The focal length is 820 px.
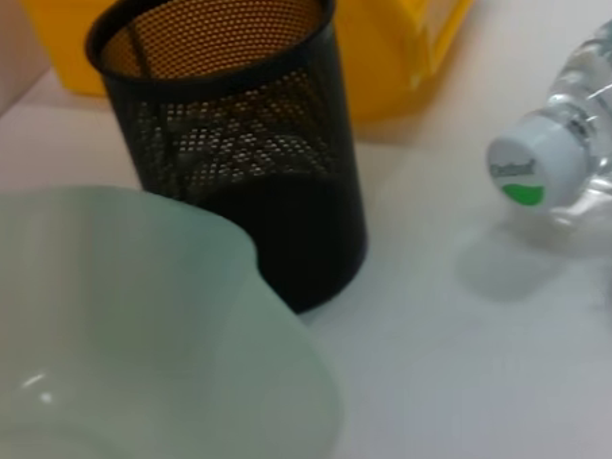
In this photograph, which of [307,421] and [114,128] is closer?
[307,421]

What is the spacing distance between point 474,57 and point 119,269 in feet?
0.765

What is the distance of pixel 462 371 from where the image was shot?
276 millimetres

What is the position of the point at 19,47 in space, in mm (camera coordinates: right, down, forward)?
(-160, -102, 456)

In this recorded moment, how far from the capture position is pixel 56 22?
16.11 inches

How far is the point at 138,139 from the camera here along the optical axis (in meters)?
0.259

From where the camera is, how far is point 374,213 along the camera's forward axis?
0.342m

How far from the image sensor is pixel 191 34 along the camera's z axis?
0.300 meters

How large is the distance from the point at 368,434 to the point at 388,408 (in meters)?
0.011

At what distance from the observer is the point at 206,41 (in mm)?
303

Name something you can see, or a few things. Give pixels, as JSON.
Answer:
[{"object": "black mesh pen holder", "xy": [237, 131]}]

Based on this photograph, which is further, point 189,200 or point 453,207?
point 453,207

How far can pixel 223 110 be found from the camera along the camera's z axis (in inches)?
9.54

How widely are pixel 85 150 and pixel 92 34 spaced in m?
0.156

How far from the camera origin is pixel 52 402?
0.940ft

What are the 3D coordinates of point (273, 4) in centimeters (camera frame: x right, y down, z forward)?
(-1.2, -8.1, 29.2)

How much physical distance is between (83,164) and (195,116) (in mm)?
177

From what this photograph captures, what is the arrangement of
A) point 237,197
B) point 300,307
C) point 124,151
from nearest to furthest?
point 237,197 → point 300,307 → point 124,151
